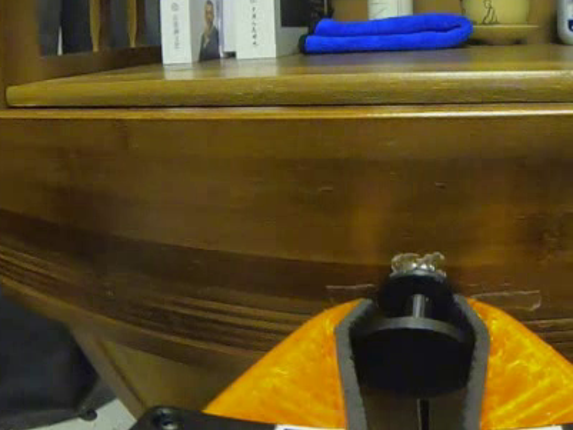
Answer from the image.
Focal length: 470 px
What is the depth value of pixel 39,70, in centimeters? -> 28.7 centimeters
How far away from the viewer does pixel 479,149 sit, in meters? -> 0.162 meters
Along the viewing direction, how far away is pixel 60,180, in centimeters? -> 24.5 centimeters
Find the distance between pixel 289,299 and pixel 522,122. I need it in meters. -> 0.134 meters
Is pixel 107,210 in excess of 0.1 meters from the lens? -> Yes
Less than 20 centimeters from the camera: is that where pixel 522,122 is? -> Yes
